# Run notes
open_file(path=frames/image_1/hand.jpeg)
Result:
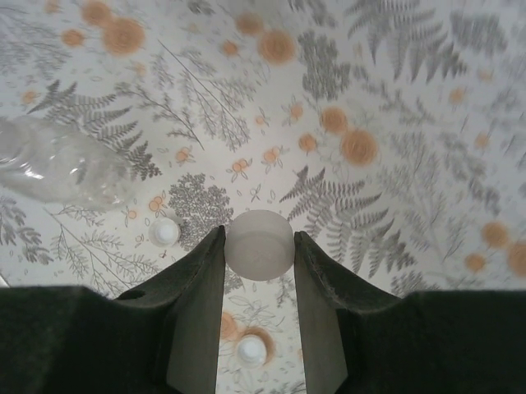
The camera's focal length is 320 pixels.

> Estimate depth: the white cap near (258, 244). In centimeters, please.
13.9
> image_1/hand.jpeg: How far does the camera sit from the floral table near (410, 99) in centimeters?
36.4
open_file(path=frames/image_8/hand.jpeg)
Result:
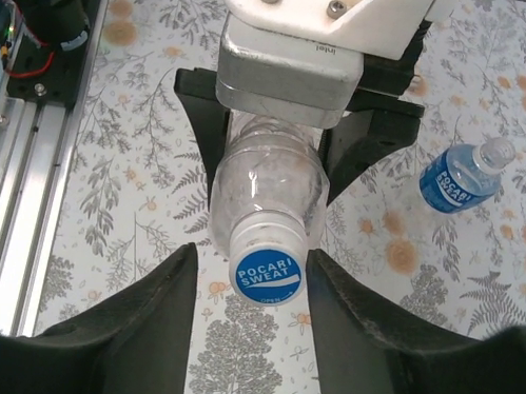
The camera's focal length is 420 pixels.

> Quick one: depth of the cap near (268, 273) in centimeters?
15.2
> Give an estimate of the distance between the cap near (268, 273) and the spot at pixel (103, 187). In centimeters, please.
33.2
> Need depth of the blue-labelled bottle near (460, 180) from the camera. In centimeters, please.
39.8
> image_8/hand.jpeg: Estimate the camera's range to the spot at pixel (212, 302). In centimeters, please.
41.6
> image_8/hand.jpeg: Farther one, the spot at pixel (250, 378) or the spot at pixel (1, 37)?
spot at pixel (1, 37)
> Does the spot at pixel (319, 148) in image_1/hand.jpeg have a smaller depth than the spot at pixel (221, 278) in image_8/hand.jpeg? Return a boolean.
True
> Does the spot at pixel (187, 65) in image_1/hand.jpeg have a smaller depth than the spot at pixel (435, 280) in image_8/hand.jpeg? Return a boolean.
True
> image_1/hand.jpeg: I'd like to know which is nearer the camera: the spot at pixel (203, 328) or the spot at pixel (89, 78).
spot at pixel (203, 328)
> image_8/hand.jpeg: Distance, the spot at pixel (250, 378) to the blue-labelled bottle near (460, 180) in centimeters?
27.8
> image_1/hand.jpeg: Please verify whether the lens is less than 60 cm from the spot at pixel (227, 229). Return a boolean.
True
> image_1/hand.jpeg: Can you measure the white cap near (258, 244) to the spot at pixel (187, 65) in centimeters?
28.9
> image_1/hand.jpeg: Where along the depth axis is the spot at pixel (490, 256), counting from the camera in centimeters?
34.6
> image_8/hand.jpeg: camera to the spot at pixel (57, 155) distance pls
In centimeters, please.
43.8
